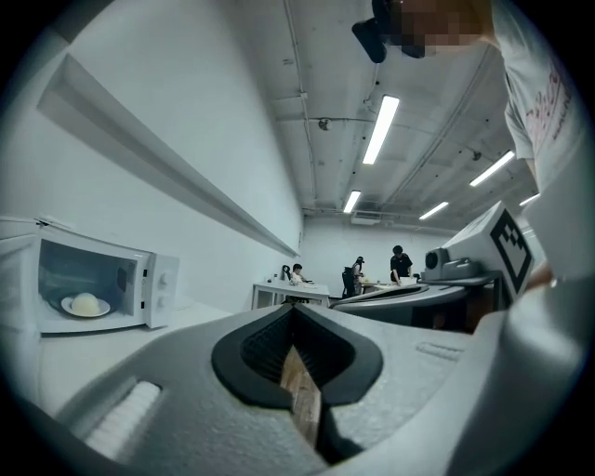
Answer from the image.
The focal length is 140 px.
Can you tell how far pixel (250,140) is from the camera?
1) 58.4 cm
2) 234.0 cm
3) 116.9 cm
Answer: 3)
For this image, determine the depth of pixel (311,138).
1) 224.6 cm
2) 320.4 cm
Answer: 1)
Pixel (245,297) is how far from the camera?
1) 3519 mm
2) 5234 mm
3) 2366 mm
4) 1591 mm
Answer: 4)
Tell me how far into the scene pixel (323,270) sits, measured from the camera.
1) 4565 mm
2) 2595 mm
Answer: 1)
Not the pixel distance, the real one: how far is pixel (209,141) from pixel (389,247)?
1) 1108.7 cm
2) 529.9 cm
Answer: 2)
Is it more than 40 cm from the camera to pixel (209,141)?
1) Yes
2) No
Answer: 1)
